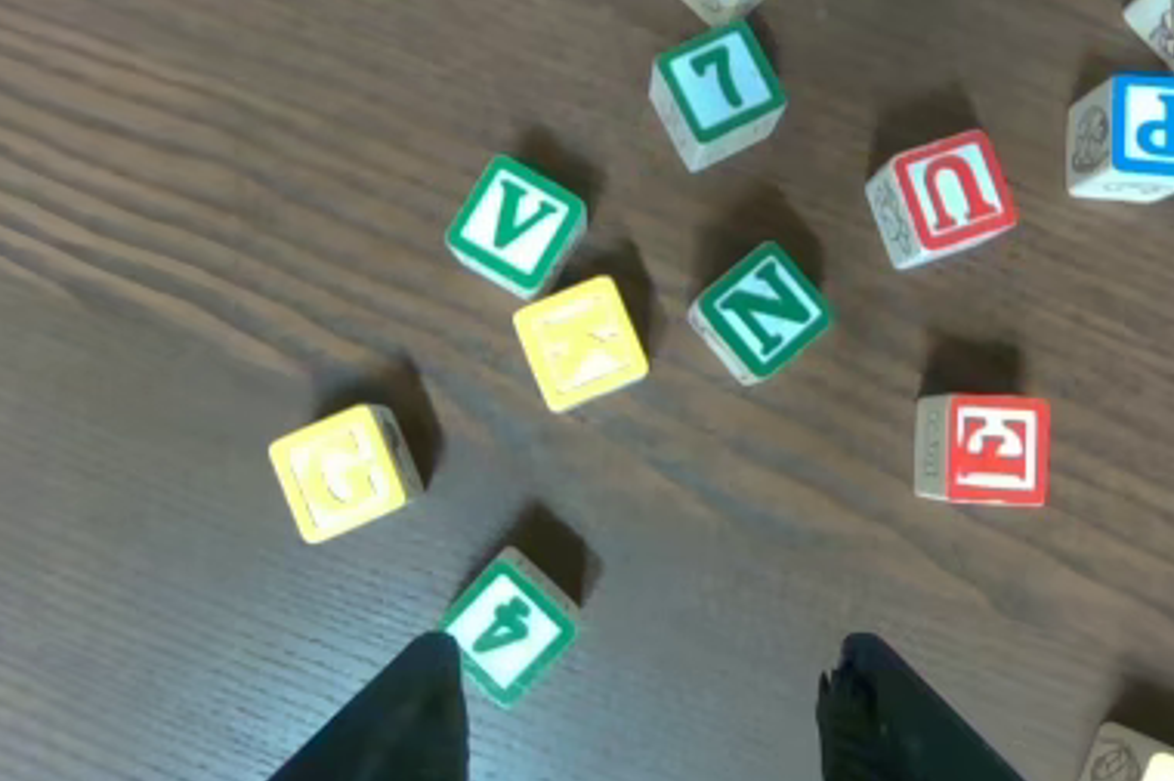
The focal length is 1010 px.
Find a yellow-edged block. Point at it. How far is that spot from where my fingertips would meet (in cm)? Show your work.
Where the fingertips would meet: at (627, 692), depth ≈ 9.5 cm
Yellow-edged block: at (579, 334), depth ≈ 28.1 cm
Forward = object depth - fingertip depth = 28.1 - 9.5 = 18.6 cm
Right of the fingertips ≈ -1.5 cm
Down from the fingertips ≈ -3.4 cm
Distance = √(forward² + right² + down²) = √(18.6² + (-1.5)² + (-3.4)²) = 19.0 cm
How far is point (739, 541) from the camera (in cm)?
30.7
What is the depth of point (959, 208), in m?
0.29
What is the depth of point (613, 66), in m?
0.32
